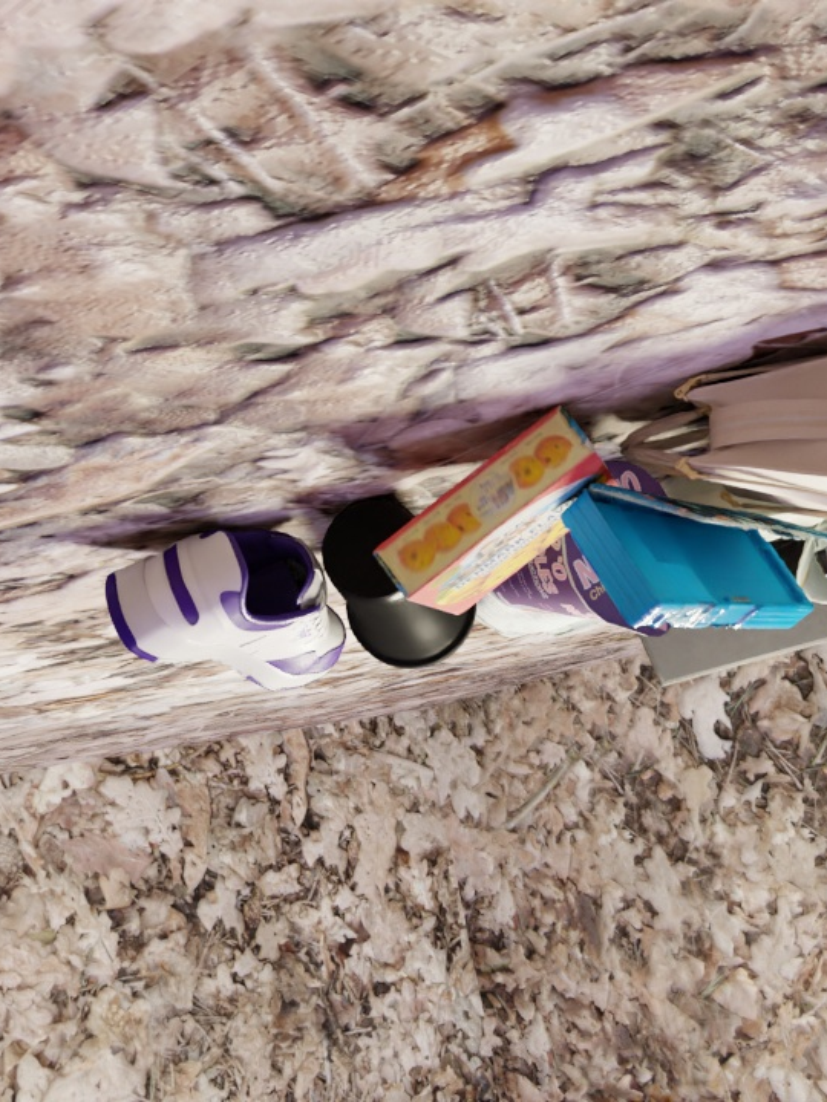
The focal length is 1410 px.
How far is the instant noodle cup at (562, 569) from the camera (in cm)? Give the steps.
Edges: (489, 627), (663, 628)
Real size parallel to the image plane ≈ 13.3 cm
Size in the image = √((663 - 489)² + (628 - 627)²) = 174 px
Depth = focal length · real size / size in the image = 1410 · 13.3 / 174 = 107.8 cm
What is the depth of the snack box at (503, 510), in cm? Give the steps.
Edges: (402, 592), (592, 442)
Real size parallel to the image plane ≈ 15.3 cm
Size in the image = √((592 - 402)² + (592 - 442)²) = 242 px
Depth = focal length · real size / size in the image = 1410 · 15.3 / 242 = 89.1 cm
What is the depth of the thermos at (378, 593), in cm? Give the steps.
Edges: (342, 508), (437, 662)
Real size parallel to the image plane ≈ 13.6 cm
Size in the image = √((437 - 342)² + (662 - 508)²) = 181 px
Depth = focal length · real size / size in the image = 1410 · 13.6 / 181 = 105.9 cm
